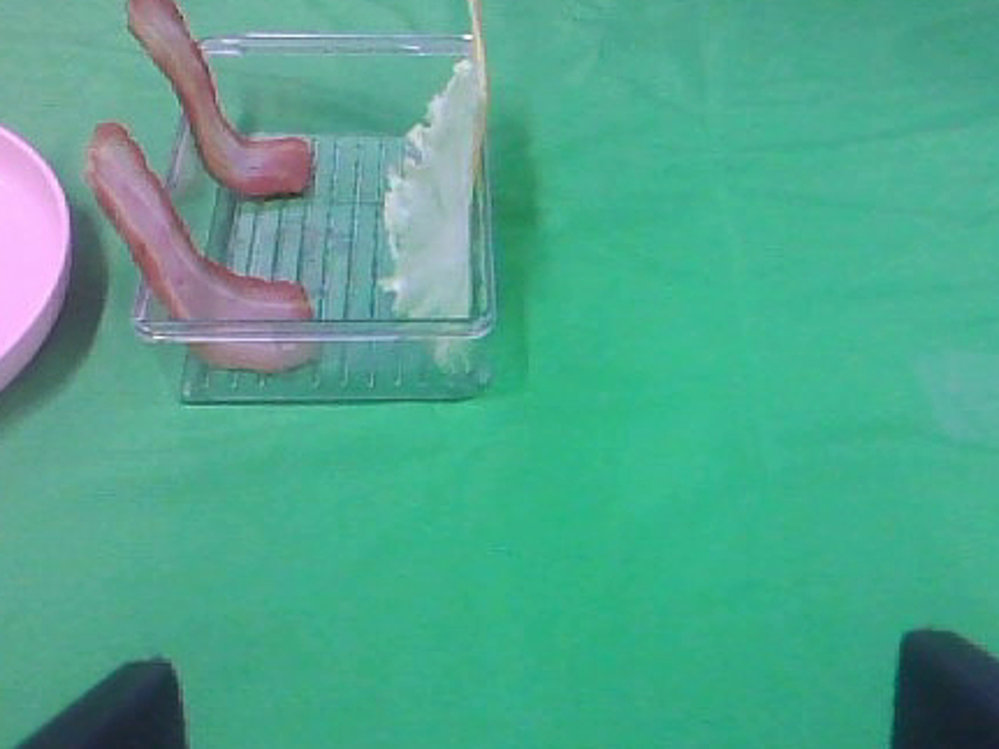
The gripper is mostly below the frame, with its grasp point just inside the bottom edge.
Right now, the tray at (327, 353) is 34.4 centimetres from the gripper tips.
